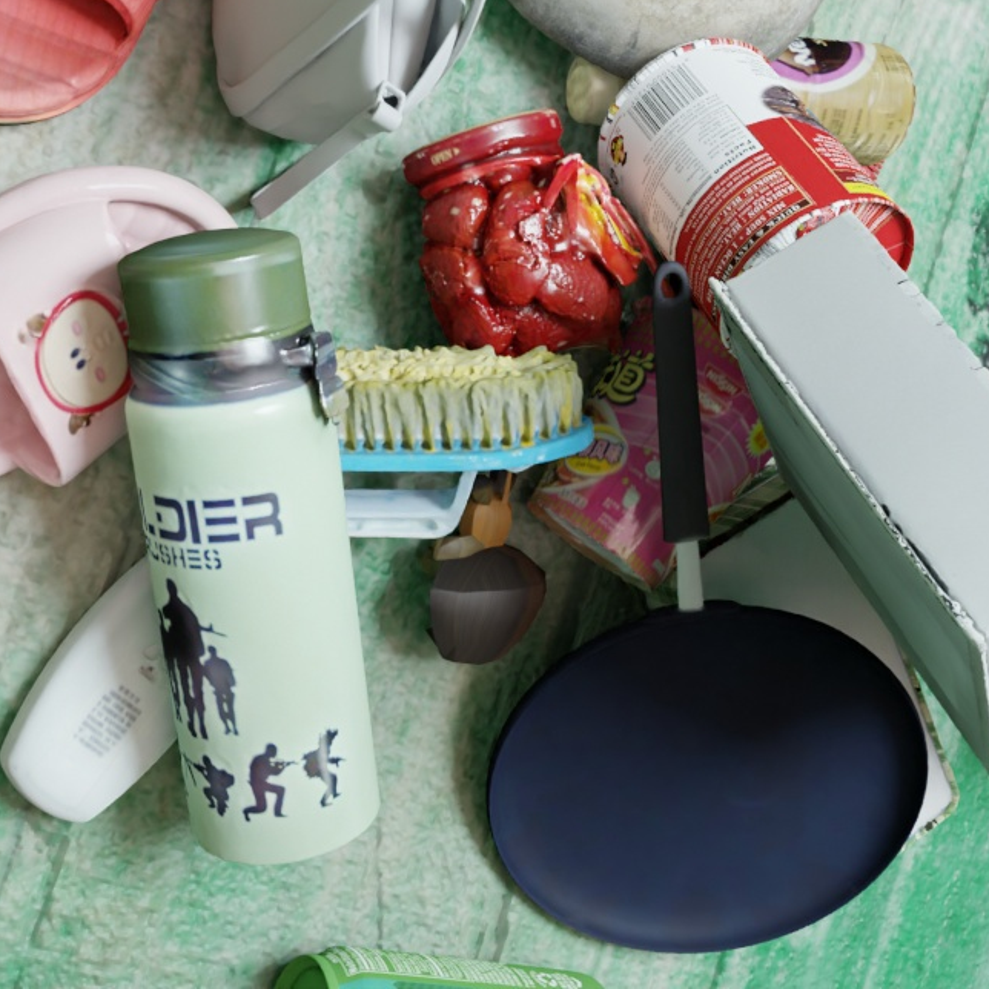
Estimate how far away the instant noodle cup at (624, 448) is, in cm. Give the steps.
Edges: (713, 328), (586, 556)
Real size across the view ≈ 11.9 cm
Apparent size = √((713 - 586)² + (556 - 328)²) = 261 px
Focal length ≈ 1410 px
Distance = focal length · real size / apparent size = 1410 · 11.9 / 261 = 64.3 cm
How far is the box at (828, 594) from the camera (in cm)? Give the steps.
Edges: (737, 530), (950, 815)
Real size across the view ≈ 17.8 cm
Apparent size = √((950 - 737)² + (815 - 530)²) = 356 px
Distance = focal length · real size / apparent size = 1410 · 17.8 / 356 = 70.5 cm
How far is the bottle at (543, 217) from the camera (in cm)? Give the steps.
Edges: (419, 258), (651, 259)
Real size across the view ≈ 9.9 cm
Apparent size = √((651 - 419)² + (259 - 258)²) = 232 px
Distance = focal length · real size / apparent size = 1410 · 9.9 / 232 = 60.2 cm
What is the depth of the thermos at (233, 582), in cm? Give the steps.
Edges: (213, 230), (277, 863)
Real size across the view ≈ 23.7 cm
Apparent size = √((277 - 213)² + (863 - 230)²) = 636 px
Distance = focal length · real size / apparent size = 1410 · 23.7 / 636 = 52.5 cm
